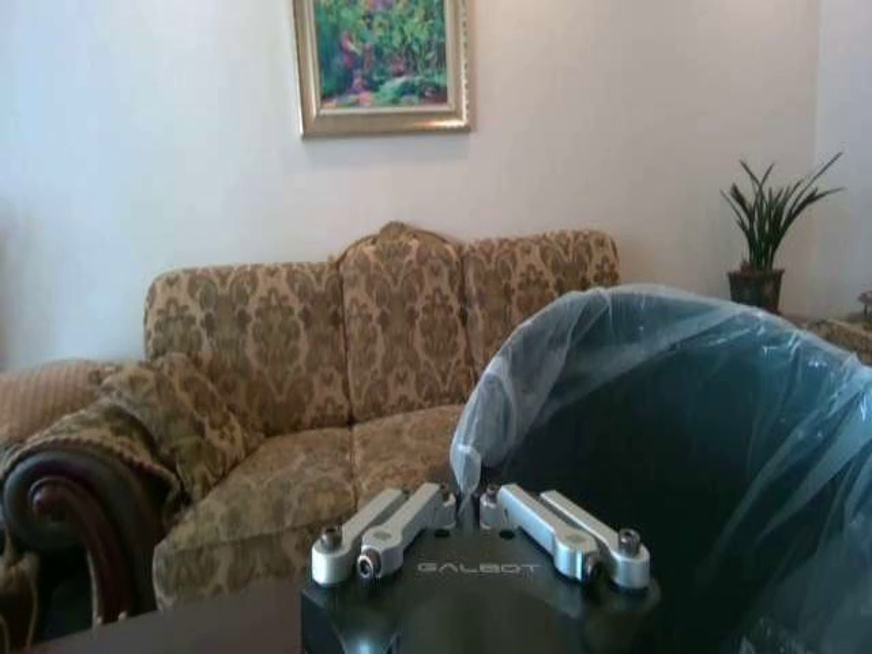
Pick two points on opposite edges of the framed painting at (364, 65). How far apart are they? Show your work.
Physical size ≈ 78.9 cm
Endpoints: (297, 68), (467, 61)
Size in pixels = √((467 − 297)² + (68 − 61)²) = 170 px
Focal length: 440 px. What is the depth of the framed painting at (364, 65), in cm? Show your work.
Distance = focal length × physical size / size in pixels = 440 × 78.9 / 170 = 204.2 cm
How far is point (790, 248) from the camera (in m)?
2.677
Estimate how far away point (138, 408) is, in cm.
127.4
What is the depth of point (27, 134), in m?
1.789
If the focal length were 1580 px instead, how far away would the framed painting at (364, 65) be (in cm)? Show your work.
Distance = focal length × physical size / size in pixels = 1580 × 78.9 / 170 = 733.3 cm
